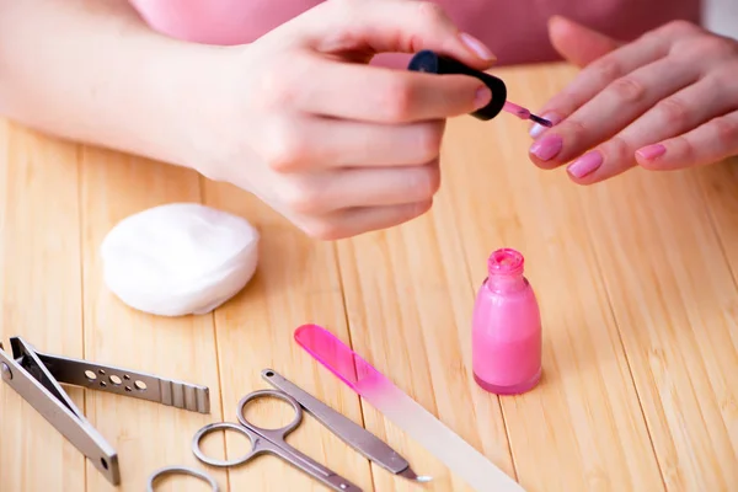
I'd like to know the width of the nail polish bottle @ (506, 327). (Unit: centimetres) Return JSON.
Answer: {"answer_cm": 2.7}
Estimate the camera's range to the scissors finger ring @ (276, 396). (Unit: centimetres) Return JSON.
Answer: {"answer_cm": 63.5}
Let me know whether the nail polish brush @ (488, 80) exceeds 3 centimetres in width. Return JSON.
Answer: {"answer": false}
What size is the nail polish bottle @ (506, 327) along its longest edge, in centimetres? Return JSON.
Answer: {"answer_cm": 5.7}
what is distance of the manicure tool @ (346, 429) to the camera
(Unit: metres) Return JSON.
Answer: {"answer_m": 0.616}
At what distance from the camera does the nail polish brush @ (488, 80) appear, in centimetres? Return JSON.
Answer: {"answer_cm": 57.9}
